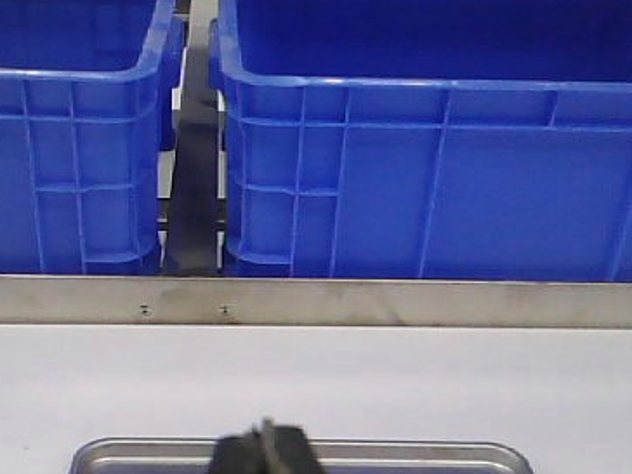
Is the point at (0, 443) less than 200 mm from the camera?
no
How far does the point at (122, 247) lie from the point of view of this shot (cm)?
Approximately 58.8 cm.
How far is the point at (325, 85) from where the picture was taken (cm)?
Somewhere near 53.7 cm.
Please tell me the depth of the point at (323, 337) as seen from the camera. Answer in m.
Roughly 0.595 m from the viewpoint.
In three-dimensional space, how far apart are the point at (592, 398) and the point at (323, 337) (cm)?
Around 17.5 cm.
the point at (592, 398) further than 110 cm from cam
no
